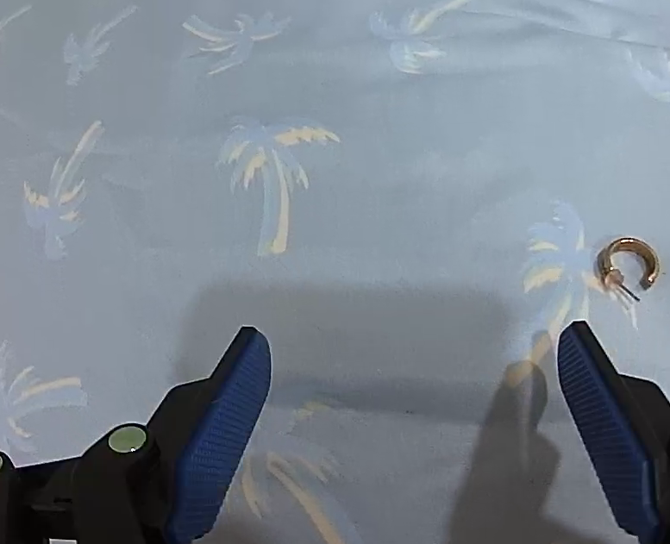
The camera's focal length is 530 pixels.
Q: I'd like the distance from the camera to the spot at pixel (597, 437).
a) 0.059 m b) 0.088 m
A: b
Q: Which would the camera see as farther away: the spot at pixel (603, 388) or the spot at pixel (501, 234)?
a) the spot at pixel (603, 388) b) the spot at pixel (501, 234)
A: b
Q: Measure the spot at pixel (2, 39) to the spot at pixel (603, 388), straight line.
a) 0.337 m b) 0.513 m
A: a
Q: Tell me the distance between the camera and the spot at pixel (15, 72).
a) 0.678 m b) 0.133 m c) 0.229 m d) 0.394 m
A: c
Q: the depth at the spot at pixel (137, 26)?
a) 0.057 m b) 0.114 m c) 0.225 m
A: c
Q: Estimate the distance from the camera to the spot at pixel (2, 39).
a) 0.407 m b) 0.661 m c) 0.251 m
A: c
Q: How far is the spot at pixel (15, 21) to the spot at pixel (137, 26)?
a) 0.030 m b) 0.059 m c) 0.113 m
A: c
Q: Tell me the distance from the viewpoint to the spot at pixel (15, 21).
a) 0.435 m b) 0.258 m
A: b
